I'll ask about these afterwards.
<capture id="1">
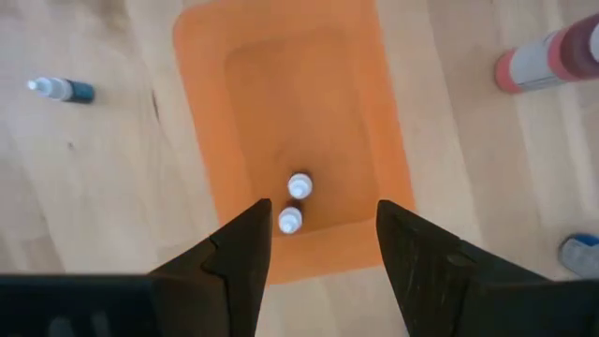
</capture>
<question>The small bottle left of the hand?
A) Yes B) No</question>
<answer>A</answer>
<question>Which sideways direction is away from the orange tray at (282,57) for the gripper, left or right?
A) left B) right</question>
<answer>B</answer>
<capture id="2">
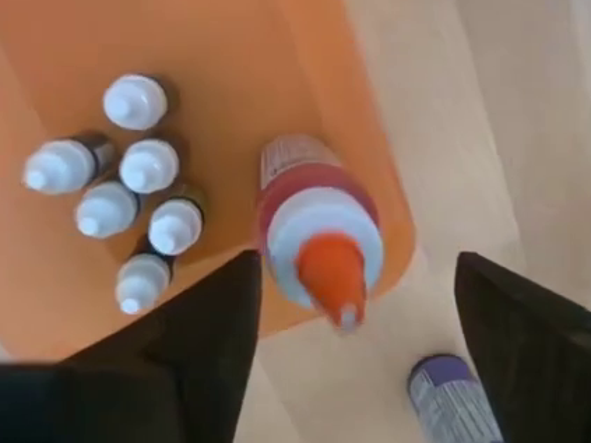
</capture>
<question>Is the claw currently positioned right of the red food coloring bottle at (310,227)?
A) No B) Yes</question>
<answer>B</answer>
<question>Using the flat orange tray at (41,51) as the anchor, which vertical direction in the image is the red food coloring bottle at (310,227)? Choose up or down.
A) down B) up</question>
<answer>A</answer>
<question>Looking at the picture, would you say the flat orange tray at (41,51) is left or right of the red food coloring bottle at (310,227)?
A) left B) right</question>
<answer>A</answer>
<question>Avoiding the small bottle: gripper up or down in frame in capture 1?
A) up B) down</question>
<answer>B</answer>
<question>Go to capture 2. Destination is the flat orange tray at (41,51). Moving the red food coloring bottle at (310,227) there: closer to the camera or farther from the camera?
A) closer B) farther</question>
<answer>B</answer>
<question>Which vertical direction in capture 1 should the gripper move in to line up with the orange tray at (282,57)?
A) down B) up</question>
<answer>B</answer>
